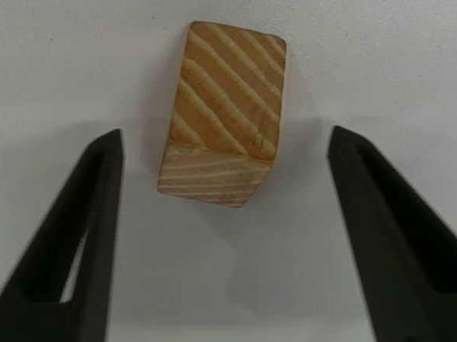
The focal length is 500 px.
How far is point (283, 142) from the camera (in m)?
0.136
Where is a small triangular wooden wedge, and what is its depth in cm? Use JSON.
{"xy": [225, 107], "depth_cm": 11.6}
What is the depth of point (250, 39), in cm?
11.9
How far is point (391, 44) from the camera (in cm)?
12.7
